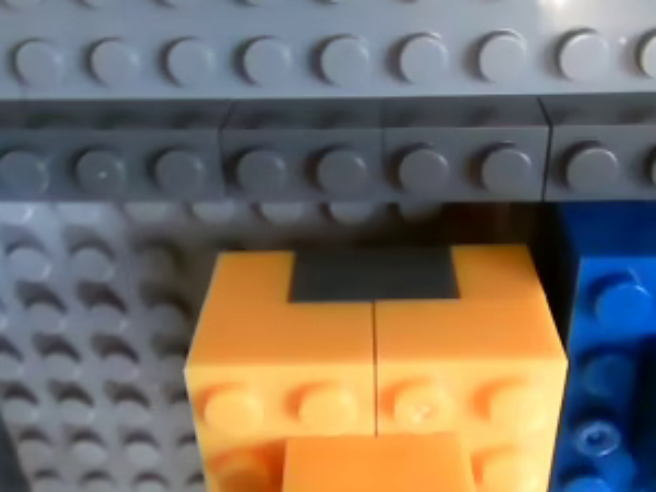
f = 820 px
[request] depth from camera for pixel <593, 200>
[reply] I'd say 82 millimetres.
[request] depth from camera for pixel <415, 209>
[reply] I'd say 93 millimetres.
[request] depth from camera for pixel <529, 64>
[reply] I'd say 85 millimetres.
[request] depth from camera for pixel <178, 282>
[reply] I'd say 99 millimetres.
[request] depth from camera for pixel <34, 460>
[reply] I'd say 115 millimetres.
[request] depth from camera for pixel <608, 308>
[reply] I'd say 73 millimetres.
